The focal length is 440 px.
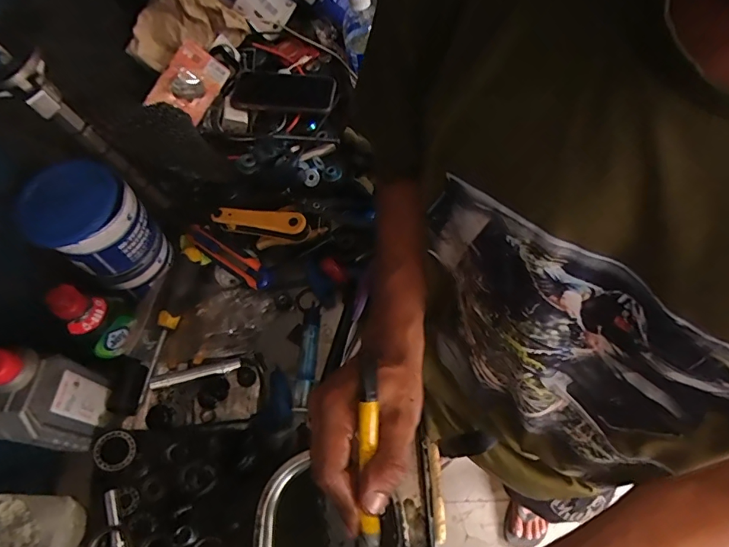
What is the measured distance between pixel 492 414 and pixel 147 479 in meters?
0.39

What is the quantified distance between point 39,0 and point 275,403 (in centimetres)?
50.7

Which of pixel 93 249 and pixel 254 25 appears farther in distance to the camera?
pixel 254 25

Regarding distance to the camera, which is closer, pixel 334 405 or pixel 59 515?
pixel 334 405

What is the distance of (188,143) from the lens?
54.6 cm

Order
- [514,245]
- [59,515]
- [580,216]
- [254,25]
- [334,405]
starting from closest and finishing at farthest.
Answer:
1. [580,216]
2. [514,245]
3. [334,405]
4. [59,515]
5. [254,25]

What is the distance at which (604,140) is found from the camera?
0.600 feet

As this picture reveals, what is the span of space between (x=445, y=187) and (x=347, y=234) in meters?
0.33

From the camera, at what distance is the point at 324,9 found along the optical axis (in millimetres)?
715

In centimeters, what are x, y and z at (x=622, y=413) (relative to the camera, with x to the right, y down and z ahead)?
(16.1, 8.7, 27.7)

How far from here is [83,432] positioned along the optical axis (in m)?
0.48

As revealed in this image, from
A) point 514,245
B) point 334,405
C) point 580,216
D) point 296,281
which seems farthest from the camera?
point 296,281

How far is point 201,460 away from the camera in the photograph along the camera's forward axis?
51.2 centimetres

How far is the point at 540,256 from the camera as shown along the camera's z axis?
0.23 meters

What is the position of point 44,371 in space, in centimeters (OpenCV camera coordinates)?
(-30.2, 9.2, 42.0)

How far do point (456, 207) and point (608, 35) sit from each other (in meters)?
0.12

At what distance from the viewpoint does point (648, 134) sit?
0.17 m

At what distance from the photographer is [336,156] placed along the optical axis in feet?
2.00

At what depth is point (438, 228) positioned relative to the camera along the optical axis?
31.9 centimetres

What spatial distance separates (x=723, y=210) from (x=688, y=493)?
9.92 inches

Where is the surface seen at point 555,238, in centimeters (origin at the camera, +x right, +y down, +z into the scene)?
(9.6, -1.8, 22.4)

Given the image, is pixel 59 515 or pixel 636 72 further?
pixel 59 515

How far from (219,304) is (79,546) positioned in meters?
0.30
